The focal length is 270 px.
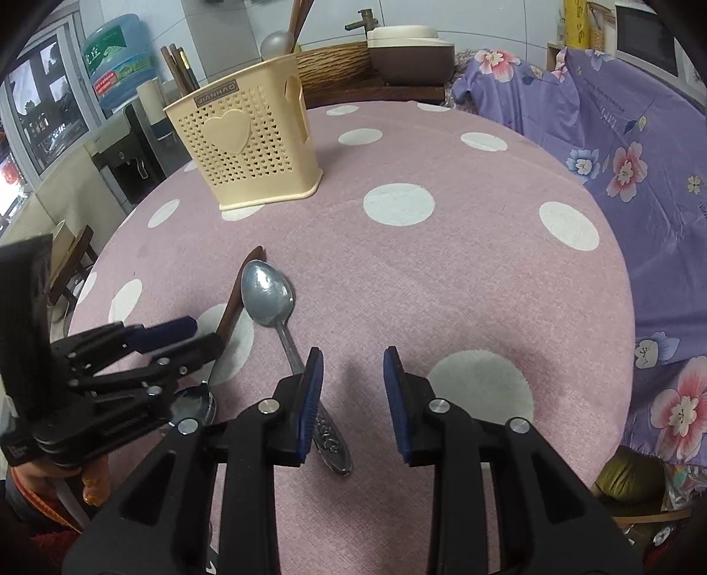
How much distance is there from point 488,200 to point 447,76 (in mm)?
587

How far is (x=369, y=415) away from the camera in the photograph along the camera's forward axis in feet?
0.458

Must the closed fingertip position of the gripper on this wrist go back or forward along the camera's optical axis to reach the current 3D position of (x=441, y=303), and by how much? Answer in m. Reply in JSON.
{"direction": "forward", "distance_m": 0.046}

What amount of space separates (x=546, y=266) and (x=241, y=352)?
0.241 m

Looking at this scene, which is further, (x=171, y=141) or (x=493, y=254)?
(x=171, y=141)

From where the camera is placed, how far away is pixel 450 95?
566 mm

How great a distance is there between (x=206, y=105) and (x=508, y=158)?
13.96 inches

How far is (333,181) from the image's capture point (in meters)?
0.295

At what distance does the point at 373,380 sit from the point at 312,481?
0.070 metres

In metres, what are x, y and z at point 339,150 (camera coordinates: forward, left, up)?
(0.349, 0.019, 0.190)

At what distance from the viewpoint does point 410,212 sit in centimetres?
23.8

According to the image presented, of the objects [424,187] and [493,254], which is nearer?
[493,254]

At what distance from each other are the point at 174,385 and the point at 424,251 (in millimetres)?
194

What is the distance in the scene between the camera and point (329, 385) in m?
0.155

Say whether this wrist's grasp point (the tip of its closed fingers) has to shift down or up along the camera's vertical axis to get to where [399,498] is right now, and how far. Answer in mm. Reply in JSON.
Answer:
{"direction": "down", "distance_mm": 73}

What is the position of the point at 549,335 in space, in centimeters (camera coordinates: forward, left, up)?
(14.4, -13.1, -3.3)

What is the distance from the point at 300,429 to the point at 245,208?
0.944 ft

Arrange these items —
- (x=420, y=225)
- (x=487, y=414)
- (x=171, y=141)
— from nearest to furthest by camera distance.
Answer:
(x=487, y=414), (x=420, y=225), (x=171, y=141)

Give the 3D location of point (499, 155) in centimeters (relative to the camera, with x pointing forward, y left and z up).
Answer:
(28.7, -19.2, 17.1)

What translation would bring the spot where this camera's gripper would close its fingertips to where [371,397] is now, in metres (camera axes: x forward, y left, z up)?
(0.017, -0.010, -0.027)

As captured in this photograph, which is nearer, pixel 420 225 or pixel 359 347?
pixel 359 347

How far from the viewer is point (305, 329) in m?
0.181

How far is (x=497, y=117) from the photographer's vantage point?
1.709 ft

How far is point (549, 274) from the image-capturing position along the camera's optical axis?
0.171m

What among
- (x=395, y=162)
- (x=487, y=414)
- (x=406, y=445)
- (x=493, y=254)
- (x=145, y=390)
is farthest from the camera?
(x=395, y=162)

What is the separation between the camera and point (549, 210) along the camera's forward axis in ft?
0.697

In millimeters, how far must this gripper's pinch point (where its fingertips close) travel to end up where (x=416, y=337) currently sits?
52
